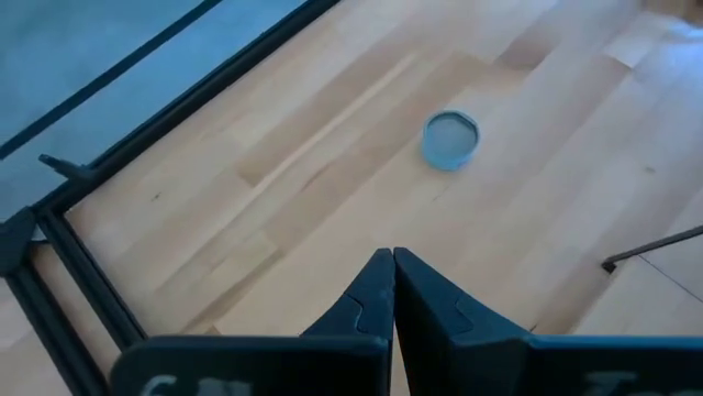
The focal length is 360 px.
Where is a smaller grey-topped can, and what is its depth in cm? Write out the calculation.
Position in the image: (450, 133)
Edges: (435, 167), (462, 113)
Apparent size = sqrt((462 - 435)^2 + (167 - 113)^2) = 60 px
Actual size ≈ 7.3 cm
Distance = focal length * actual size / apparent size = 360 * 7.3 / 60 = 43.8 cm
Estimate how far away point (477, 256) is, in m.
0.392
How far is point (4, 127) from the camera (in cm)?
155.5
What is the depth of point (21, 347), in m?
0.381
